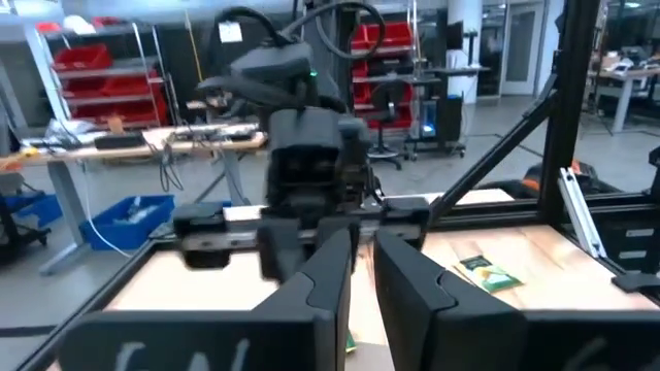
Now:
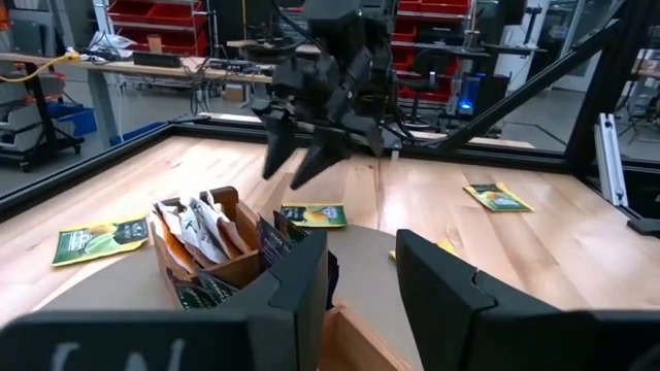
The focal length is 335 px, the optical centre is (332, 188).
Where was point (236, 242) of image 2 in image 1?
out of view
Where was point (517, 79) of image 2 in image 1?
[469, 97]
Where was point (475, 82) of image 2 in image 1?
[432, 106]
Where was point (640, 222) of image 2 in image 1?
[625, 277]
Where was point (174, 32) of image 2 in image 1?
[132, 102]
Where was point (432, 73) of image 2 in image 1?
[391, 105]
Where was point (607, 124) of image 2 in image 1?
[569, 177]
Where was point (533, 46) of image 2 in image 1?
[477, 66]
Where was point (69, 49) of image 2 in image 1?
[25, 143]
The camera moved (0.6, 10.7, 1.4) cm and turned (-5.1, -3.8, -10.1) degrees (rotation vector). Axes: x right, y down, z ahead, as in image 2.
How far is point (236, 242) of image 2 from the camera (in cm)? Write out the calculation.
Same point in image 1: out of view, so can't triangulate
Depth by eye: about 24.2 cm
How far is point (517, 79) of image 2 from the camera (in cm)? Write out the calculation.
Same point in image 1: (469, 97)
Lens distortion: small
With the camera's turn undone = (469, 97) rotated by (5.1, 3.8, 10.1) degrees = (517, 90)
Disparity in y = 90 - 79 = 11 px
Pixels from centre = 90 - 188 = -98 px
Depth = (focal length * move down - pixels from centre * move ahead) / disparity = (335 * 10.7 - (-98) * 1.4) / 11 = (3584.5 - (-137.2)) / 11 = 3721.7 / 11 = 338.3 cm
